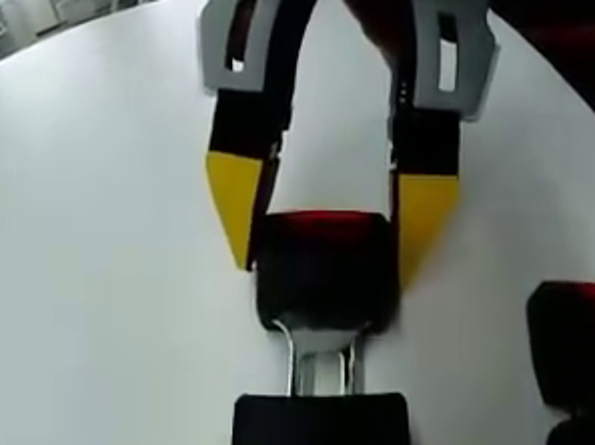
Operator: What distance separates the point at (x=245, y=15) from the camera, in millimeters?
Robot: I'd say 136 millimeters.
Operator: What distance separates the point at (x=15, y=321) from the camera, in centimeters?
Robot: It's 17.4 centimeters away.
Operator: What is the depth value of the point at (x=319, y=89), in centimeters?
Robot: Somewhere near 28.4 centimeters.
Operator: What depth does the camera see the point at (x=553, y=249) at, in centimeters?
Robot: Somewhere near 17.4 centimeters.
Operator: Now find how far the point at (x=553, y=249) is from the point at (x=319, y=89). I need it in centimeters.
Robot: I'd say 18.2 centimeters.
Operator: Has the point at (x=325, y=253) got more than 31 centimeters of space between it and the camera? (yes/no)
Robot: No.
